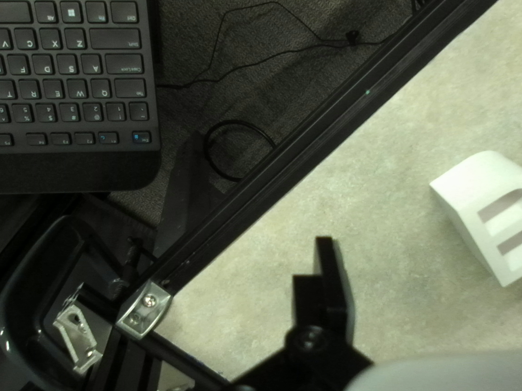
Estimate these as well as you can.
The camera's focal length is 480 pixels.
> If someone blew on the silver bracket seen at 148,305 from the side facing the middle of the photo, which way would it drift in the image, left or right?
left
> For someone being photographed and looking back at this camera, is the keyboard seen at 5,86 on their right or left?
right
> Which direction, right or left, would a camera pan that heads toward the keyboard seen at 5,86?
left
